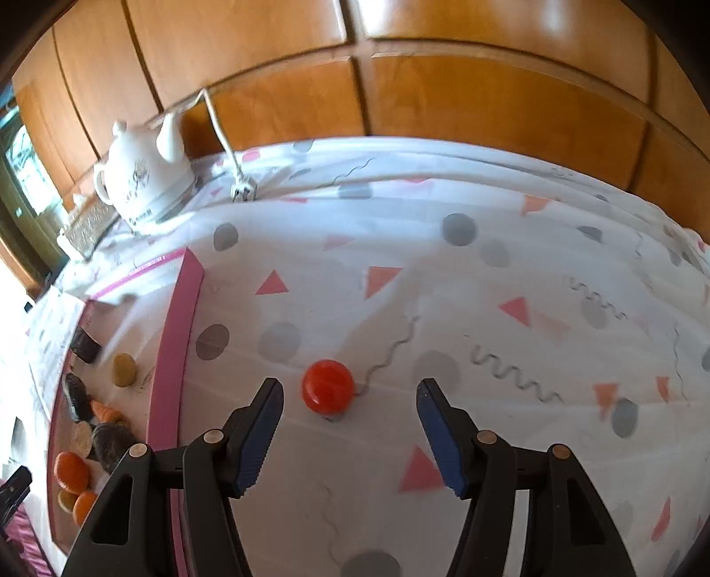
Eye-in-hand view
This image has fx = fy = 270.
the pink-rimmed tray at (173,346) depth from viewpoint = 16.4 cm
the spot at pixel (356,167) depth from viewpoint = 28.5 cm
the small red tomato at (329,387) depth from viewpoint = 13.5 cm
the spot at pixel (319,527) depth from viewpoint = 10.8 cm
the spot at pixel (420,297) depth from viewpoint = 18.4 cm
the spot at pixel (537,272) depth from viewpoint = 18.1 cm
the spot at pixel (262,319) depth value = 19.1 cm
